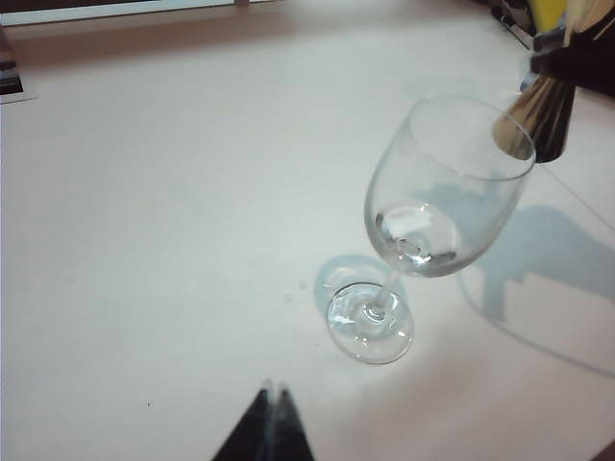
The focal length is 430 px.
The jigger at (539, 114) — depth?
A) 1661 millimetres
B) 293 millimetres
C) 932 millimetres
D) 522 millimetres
B
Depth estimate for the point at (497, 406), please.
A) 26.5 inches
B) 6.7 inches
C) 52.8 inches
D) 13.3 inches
D
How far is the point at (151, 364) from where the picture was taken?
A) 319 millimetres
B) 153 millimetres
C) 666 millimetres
A
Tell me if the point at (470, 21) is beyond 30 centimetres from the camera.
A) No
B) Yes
B
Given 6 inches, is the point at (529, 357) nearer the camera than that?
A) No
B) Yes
A
